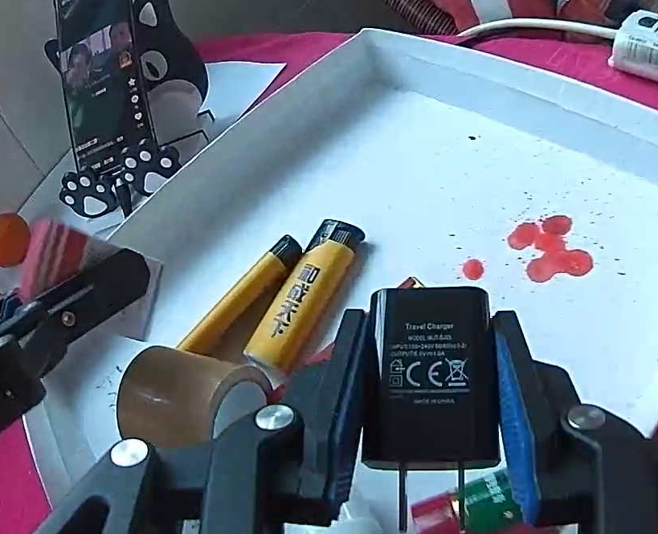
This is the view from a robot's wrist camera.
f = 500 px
proximity winner the black travel charger vs the spot at pixel <91, 111>:
The black travel charger.
the spot at pixel <176, 380> observed depth:
17.7 centimetres.
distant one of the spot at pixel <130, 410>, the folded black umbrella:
Not in frame.
the spot at pixel <493, 195> distance from lens:
23.2 centimetres.
